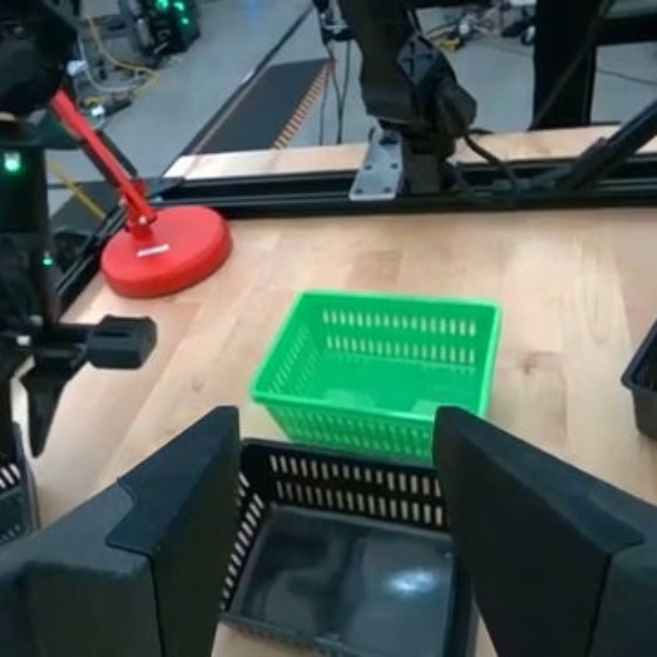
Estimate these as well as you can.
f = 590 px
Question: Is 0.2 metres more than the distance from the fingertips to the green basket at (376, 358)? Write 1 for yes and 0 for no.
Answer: 0

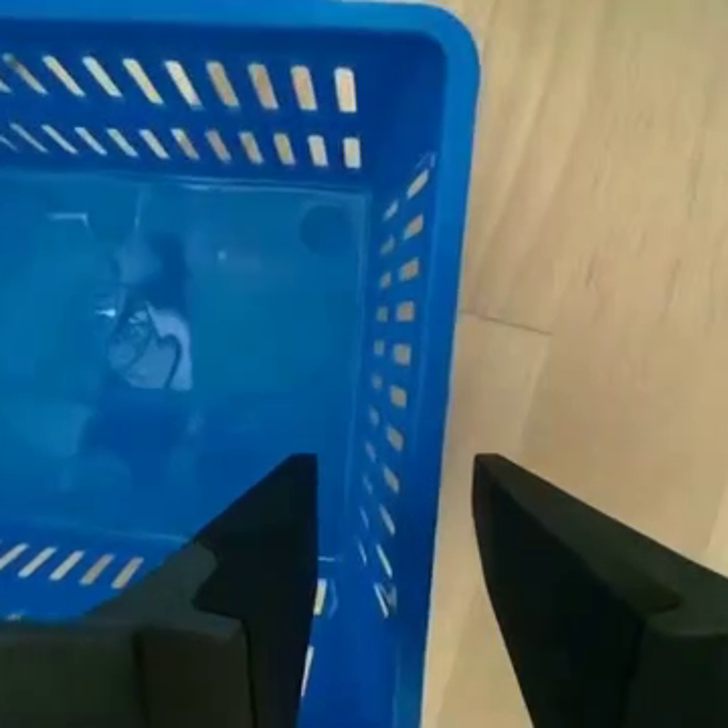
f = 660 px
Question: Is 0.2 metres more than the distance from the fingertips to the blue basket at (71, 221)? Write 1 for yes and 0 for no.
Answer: 1

